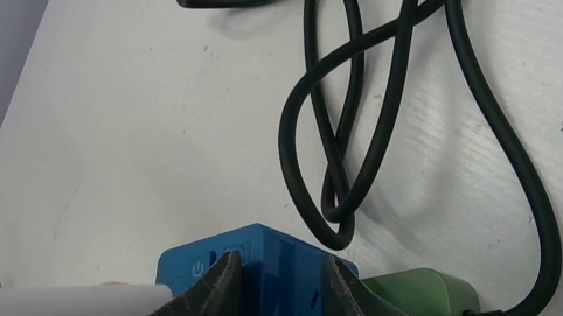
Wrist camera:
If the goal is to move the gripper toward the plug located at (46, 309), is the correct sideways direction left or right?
left
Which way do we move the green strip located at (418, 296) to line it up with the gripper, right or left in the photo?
left
